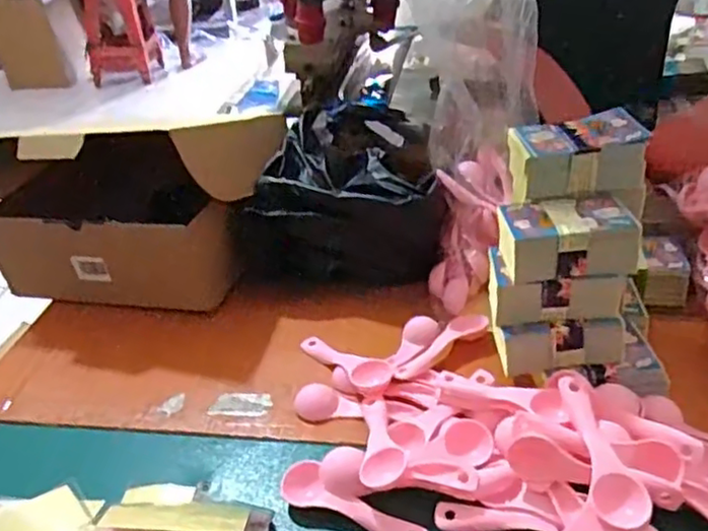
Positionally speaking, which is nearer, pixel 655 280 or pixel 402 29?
pixel 655 280

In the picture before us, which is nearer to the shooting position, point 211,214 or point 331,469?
point 331,469

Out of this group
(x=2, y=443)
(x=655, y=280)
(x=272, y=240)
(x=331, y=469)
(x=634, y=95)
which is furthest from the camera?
(x=634, y=95)

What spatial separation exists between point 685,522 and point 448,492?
160 millimetres

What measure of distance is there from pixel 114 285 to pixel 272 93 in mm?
340

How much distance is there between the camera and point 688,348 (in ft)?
1.973

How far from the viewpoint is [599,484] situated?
0.434m

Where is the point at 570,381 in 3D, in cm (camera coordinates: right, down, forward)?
(15.8, 8.4, 49.2)

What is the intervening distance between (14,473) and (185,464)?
0.134 meters

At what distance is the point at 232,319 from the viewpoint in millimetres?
693

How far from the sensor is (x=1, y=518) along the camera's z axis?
1.587 ft

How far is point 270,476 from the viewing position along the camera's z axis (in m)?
0.521

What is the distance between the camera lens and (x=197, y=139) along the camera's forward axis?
64.3cm

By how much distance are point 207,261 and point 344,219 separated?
0.476ft

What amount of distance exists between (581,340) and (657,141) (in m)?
0.290

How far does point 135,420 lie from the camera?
57.2cm

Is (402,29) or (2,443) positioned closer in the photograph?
(2,443)

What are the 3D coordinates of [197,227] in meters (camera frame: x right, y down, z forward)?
(-0.155, -0.037, 0.670)

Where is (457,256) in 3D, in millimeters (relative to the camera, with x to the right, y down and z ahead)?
(102, -9, 663)

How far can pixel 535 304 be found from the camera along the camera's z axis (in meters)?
0.513

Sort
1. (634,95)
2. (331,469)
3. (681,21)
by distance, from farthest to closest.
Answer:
(681,21), (634,95), (331,469)

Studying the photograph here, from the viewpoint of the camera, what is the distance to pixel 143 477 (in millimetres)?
527

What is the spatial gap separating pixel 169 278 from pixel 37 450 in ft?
0.710
